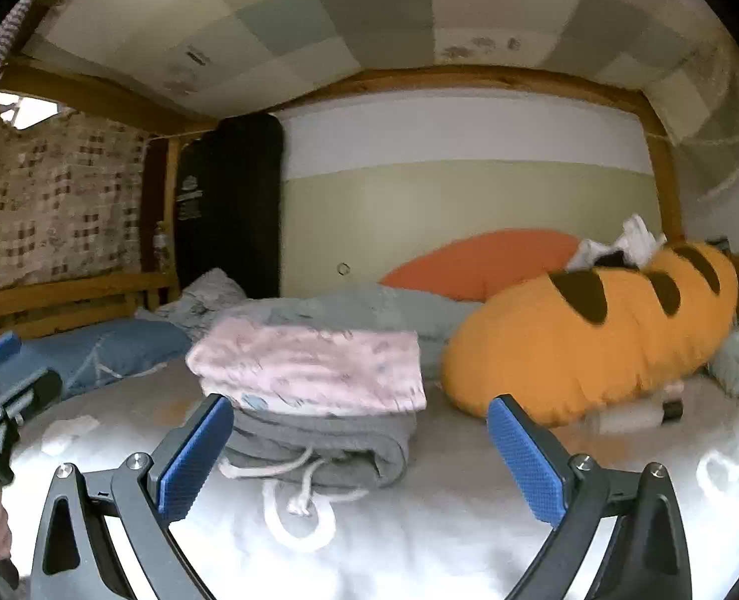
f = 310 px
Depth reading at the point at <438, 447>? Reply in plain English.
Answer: The point at <438, 447> sits 340 mm from the camera.
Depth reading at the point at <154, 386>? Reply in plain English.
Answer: The point at <154, 386> sits 515 mm from the camera.
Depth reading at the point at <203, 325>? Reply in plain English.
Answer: The point at <203, 325> sits 844 mm from the camera.
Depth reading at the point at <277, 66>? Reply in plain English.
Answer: The point at <277, 66> sits 649 mm from the camera.
